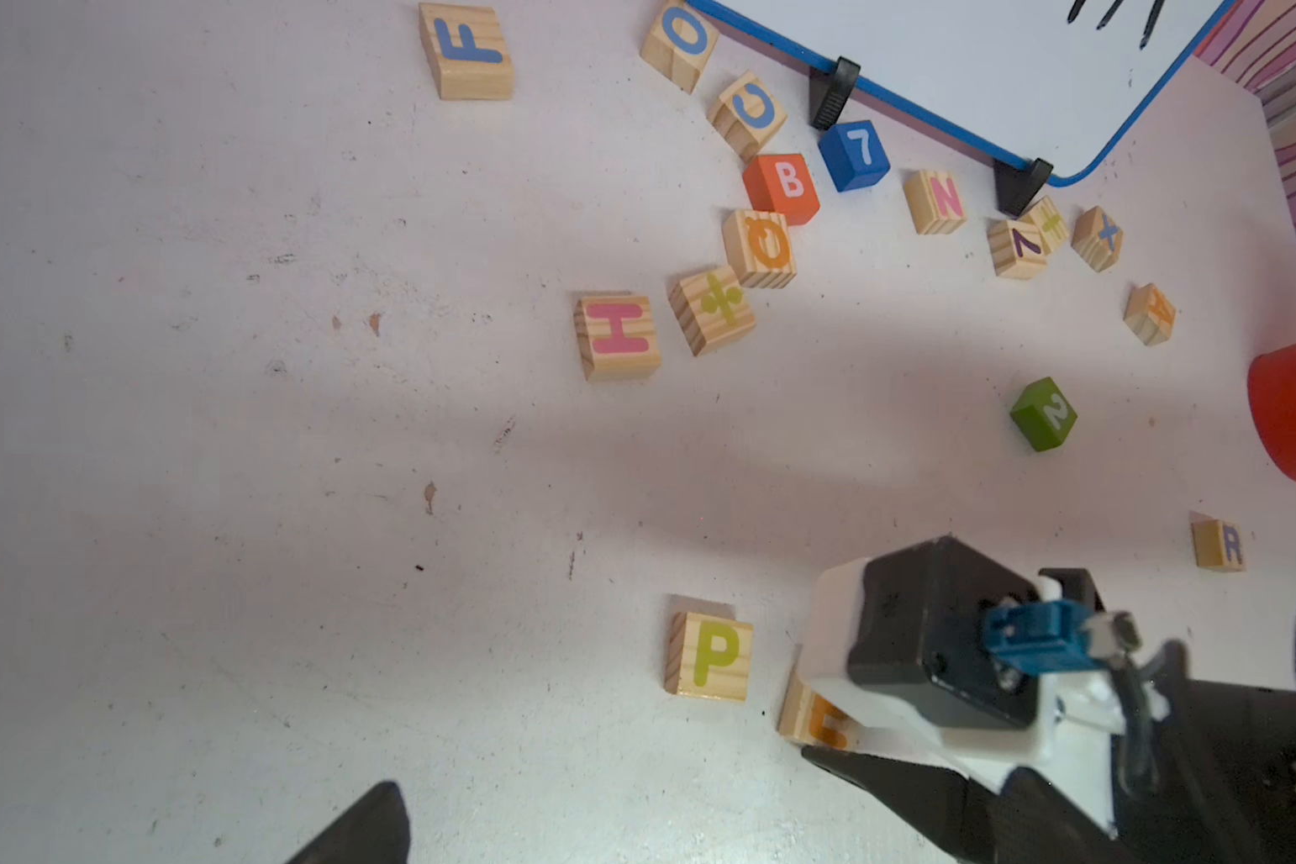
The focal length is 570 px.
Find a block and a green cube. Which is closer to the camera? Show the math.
Block: pixel (471, 68), depth ≈ 22.5 cm
Green cube: pixel (1043, 414), depth ≈ 32.6 cm
Compare the depths: 22.5 < 32.6
Answer: block
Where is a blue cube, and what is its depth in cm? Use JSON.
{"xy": [853, 152], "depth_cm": 30.4}
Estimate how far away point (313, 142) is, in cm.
20.9
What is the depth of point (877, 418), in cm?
29.5
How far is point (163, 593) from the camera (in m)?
0.168
